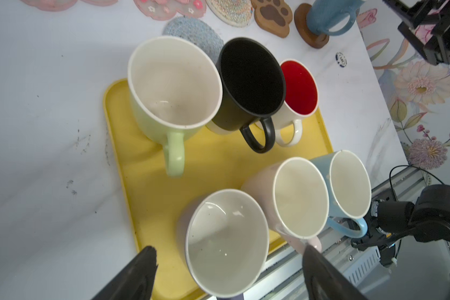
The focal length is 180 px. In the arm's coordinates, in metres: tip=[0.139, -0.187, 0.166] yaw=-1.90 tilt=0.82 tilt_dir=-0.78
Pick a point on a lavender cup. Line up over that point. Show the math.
Lavender cup: pixel (225, 242)
Spot straight below the gripper: (175, 227)
Error right in the picture ≈ 0.060 m
Error up in the picture ≈ -0.019 m
Picture right, in the arm's axes = (cos(yaw), sin(yaw)) = (cos(-1.90), sin(-1.90)) = (-0.323, -0.946)
Picture up, in the arm's axes = (-sin(yaw), cos(yaw)) = (0.946, -0.323)
Move = error right × picture right + error up × picture up = 0.060 × (-0.323, -0.946) + (-0.019) × (0.946, -0.323) = (-0.037, -0.051) m
New position = tip + move = (0.139, -0.187) + (-0.037, -0.051) = (0.102, -0.238) m
Distance to move = √((-0.037)² + (-0.051)²) = 0.063 m
Already lined up (within 0.02 m)? 0.063 ≥ 0.02, so no
